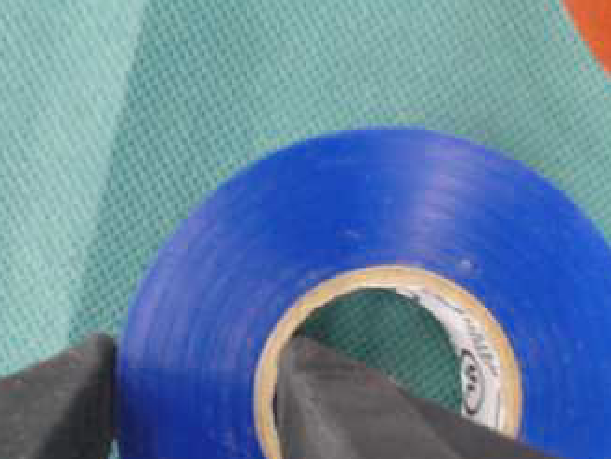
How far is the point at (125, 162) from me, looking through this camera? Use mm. 181
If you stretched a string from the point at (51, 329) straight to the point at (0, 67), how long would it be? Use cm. 4.0
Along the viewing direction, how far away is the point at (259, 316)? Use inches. 6.0
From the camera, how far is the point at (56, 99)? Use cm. 18.0
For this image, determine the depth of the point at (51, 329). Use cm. 17.6
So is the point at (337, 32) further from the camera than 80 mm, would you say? Yes
